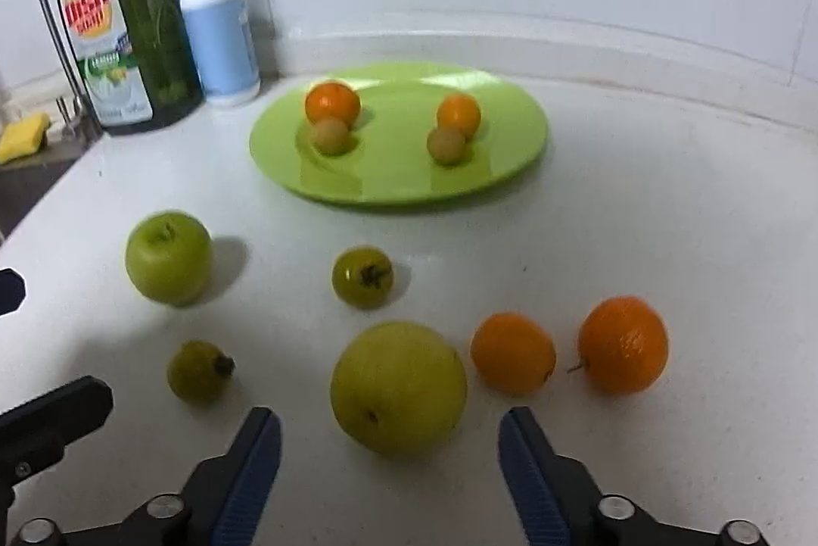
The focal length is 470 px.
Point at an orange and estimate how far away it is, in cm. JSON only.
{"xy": [624, 341], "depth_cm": 16.5}
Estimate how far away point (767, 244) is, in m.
0.242
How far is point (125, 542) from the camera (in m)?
0.061
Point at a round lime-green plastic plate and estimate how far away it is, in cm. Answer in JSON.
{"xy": [389, 166], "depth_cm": 30.9}
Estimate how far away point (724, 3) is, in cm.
31.2
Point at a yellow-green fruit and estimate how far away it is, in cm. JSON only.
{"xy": [397, 392], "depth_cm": 15.0}
